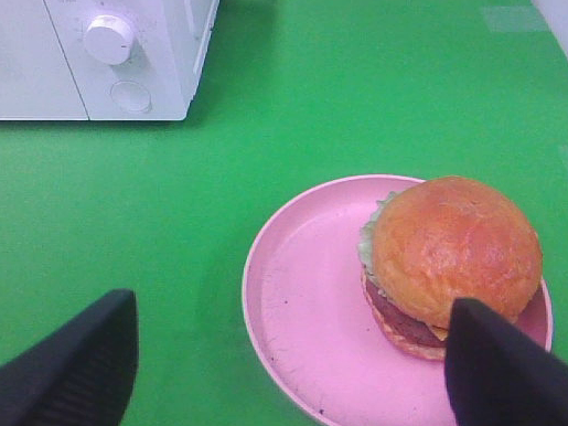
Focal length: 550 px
- How far into the scene is the burger at column 447, row 258, counting from the camera? Measure in mm. Answer in JSON.
- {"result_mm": 312}
- How far into the scene is the shallow pink plate at column 308, row 320, counting from the camera? Measure in mm. Answer in JSON.
- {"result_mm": 389}
- How far into the scene is point column 428, row 31, counting from the camera? Measure in mm. Answer in JSON.
- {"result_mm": 624}
- How far into the scene is point column 222, row 32, counting from the camera? Measure in mm. Answer in JSON.
- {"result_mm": 637}
- How far into the scene is point column 507, row 339, counting from the camera? Measure in mm. Answer in JSON.
- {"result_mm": 104}
